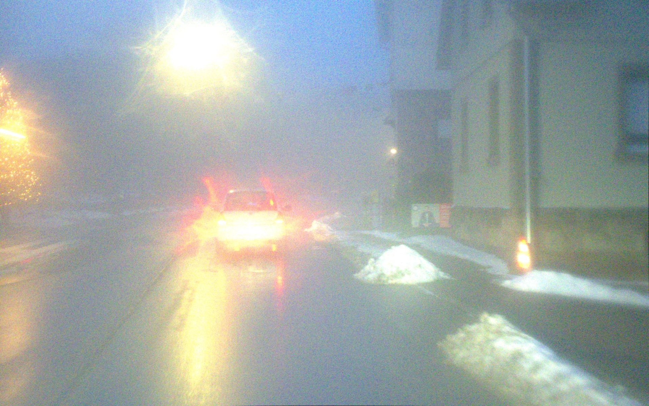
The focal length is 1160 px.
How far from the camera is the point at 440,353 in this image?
1042cm

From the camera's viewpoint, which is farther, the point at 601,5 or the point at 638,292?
the point at 601,5

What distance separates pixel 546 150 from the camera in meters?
19.4

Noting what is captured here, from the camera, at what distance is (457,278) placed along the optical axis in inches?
713

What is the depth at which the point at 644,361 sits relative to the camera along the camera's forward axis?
9.66m

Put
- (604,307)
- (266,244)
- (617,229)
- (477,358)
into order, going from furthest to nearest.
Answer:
(266,244) → (617,229) → (604,307) → (477,358)

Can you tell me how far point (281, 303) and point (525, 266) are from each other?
8522 mm

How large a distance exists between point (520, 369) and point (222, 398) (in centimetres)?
224

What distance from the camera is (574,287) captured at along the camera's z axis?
16986 millimetres

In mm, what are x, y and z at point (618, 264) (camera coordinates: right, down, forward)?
(4927, 1088, 19306)

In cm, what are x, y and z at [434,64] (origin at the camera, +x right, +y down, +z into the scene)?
(403, -480, 4161)

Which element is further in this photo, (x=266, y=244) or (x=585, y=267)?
(x=266, y=244)

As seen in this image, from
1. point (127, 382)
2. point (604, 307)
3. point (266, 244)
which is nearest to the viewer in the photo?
point (127, 382)

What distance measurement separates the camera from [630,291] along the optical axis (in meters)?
17.1

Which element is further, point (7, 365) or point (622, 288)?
point (622, 288)

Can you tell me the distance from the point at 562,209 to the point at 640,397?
469 inches

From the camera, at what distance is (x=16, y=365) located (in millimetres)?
9693

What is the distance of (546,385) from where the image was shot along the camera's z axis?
797 cm

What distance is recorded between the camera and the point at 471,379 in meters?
8.92

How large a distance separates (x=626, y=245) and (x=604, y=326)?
7453 mm

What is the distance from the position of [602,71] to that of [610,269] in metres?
3.28

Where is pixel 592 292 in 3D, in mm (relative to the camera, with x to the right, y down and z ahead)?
(3938, 1354, 16920)

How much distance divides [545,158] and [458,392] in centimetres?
1146
